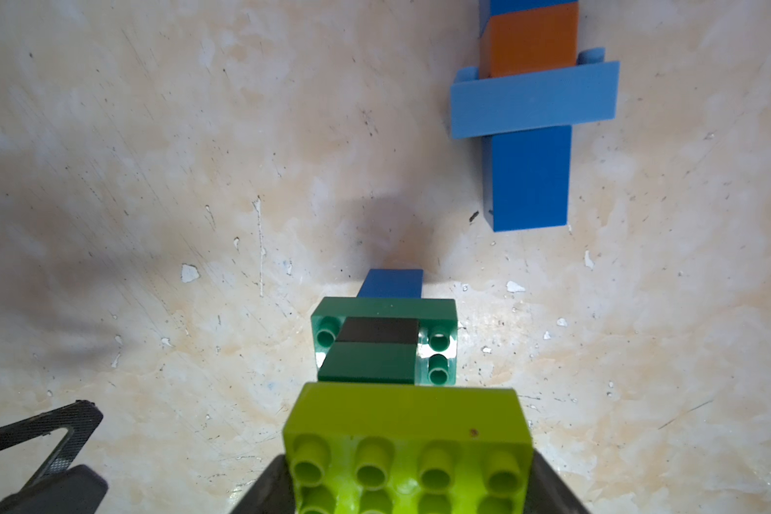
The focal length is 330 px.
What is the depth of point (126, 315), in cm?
22.3
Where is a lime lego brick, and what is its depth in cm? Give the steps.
Position in the image: (398, 454)
Opposite edges: (287, 456), (530, 466)
Apparent span = sqrt((530 - 287)^2 + (466 - 456)^2) = 243 px
Physical span ≈ 6.3 cm
Depth = focal length * physical span / apparent span = 330 * 6.3 / 243 = 8.6 cm
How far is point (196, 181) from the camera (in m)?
0.187
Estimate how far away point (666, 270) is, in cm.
17.9
